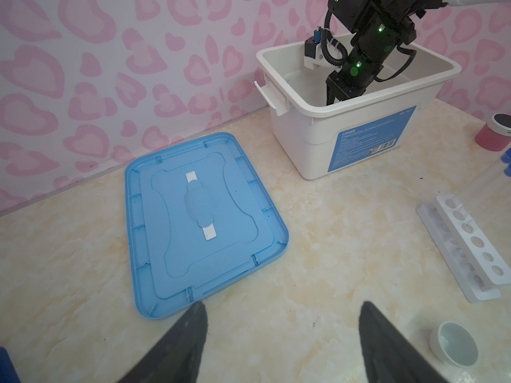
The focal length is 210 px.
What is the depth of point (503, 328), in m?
0.296
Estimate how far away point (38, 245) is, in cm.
37.2
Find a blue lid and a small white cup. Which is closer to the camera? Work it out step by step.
Blue lid: pixel (206, 228), depth ≈ 38.4 cm
Small white cup: pixel (453, 346), depth ≈ 27.0 cm
Compare the depths: 27.0 < 38.4
Answer: small white cup
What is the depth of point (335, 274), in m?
0.341
